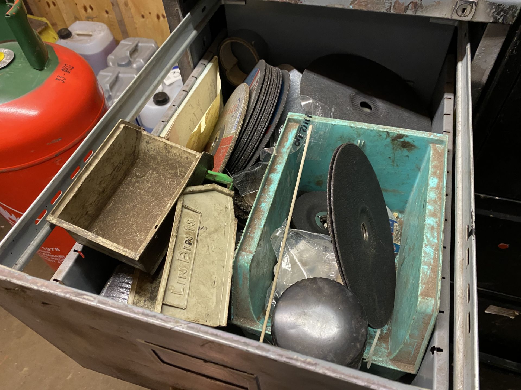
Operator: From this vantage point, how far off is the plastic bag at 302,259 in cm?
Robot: 60.5 cm
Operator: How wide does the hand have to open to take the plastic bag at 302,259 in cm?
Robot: 10.5 cm
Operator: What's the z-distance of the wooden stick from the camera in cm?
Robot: 54.8 cm
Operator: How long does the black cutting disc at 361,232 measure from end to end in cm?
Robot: 21.3 cm
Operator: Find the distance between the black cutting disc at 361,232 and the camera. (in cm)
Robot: 54.9 cm
